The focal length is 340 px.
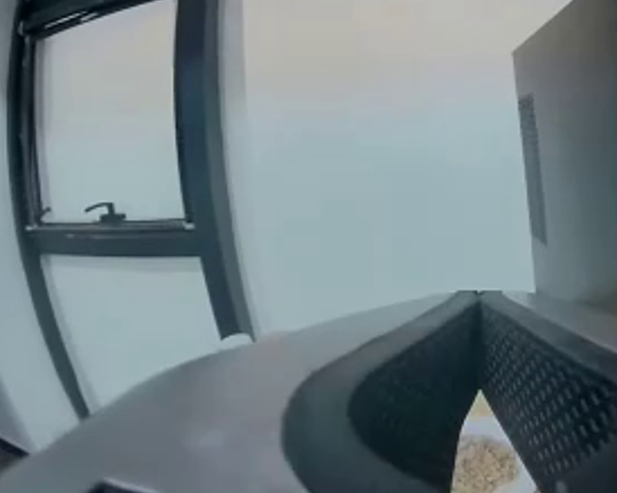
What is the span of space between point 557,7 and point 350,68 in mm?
658

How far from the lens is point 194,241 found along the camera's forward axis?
3.571 feet

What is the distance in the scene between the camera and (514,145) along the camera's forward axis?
0.78m

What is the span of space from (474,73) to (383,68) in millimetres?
256

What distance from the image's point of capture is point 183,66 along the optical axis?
3.082 ft

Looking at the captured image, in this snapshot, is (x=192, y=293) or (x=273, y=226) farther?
(x=192, y=293)

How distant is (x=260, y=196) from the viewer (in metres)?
1.04

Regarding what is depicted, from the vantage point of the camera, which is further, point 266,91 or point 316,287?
point 316,287

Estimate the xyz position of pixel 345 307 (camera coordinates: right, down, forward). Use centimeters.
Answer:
(10.1, 17.7, 105.4)

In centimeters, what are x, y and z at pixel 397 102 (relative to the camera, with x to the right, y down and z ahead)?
(21.9, -38.1, 84.7)

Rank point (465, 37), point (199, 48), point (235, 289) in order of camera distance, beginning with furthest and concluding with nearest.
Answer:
point (235, 289)
point (199, 48)
point (465, 37)

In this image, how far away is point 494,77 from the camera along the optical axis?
2.443ft

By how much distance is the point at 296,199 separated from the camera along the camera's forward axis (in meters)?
1.01

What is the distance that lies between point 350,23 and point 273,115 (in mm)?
341

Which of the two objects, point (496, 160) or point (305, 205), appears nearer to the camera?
point (496, 160)

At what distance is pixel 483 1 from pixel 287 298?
41.40 inches

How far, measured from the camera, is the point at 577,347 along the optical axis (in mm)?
66

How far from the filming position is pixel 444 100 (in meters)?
0.81

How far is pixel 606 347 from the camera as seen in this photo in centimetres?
6.1

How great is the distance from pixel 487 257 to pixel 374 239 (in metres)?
0.32

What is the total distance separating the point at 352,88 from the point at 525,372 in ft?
3.00

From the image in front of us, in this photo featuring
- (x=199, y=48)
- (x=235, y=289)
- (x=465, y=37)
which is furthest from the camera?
(x=235, y=289)

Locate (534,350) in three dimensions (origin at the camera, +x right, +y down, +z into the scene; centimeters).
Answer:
(5.6, 3.2, 8.0)
